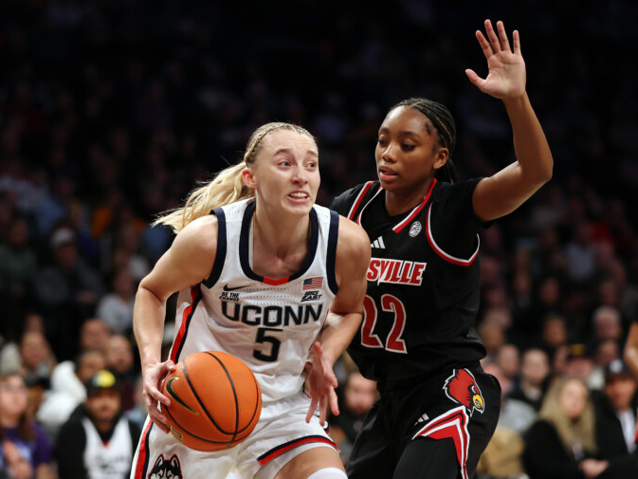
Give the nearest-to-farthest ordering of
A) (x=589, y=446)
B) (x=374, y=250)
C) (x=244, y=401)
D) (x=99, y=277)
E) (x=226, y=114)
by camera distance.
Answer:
(x=244, y=401), (x=374, y=250), (x=589, y=446), (x=99, y=277), (x=226, y=114)

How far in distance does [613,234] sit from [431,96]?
309cm

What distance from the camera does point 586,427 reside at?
15576 mm

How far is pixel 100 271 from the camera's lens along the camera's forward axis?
18.9 metres

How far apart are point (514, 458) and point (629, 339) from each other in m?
4.13

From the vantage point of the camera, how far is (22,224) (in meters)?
17.9

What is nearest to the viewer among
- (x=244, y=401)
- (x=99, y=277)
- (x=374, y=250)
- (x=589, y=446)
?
(x=244, y=401)

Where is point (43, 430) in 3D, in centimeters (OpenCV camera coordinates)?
(-208, 144, 1446)

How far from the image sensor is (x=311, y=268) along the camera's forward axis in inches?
295

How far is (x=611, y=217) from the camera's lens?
962 inches

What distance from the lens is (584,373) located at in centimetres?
1739

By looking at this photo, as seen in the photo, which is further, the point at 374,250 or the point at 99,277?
the point at 99,277

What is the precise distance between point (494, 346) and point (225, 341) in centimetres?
1083

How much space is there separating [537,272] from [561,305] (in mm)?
744

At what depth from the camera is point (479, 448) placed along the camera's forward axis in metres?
8.10

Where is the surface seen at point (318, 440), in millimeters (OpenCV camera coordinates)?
(-4, 792, 7528)

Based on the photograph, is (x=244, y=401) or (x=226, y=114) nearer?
(x=244, y=401)

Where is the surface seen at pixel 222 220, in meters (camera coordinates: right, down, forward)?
(-0.38, -0.07, 7.43)

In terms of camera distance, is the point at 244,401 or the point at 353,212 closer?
the point at 244,401

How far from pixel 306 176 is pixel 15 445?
705cm

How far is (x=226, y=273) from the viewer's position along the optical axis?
7.35m

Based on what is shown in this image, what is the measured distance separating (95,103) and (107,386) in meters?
7.94

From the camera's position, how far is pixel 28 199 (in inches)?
770
